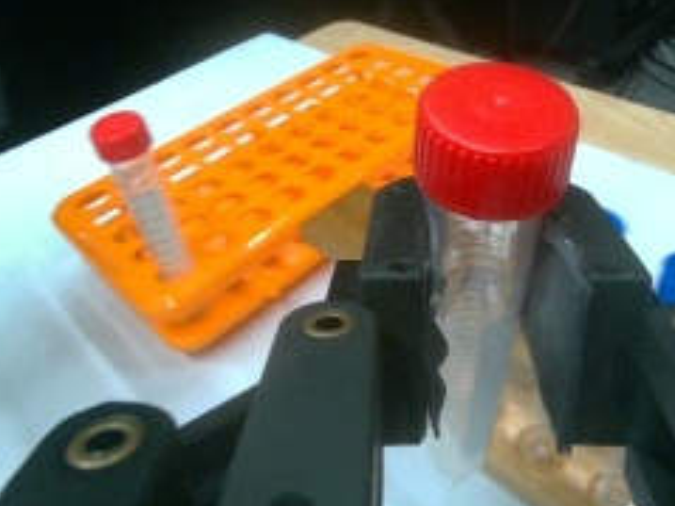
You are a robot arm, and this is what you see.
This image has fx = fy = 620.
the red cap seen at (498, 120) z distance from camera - 0.07 m.
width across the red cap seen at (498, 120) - 0.02 m.
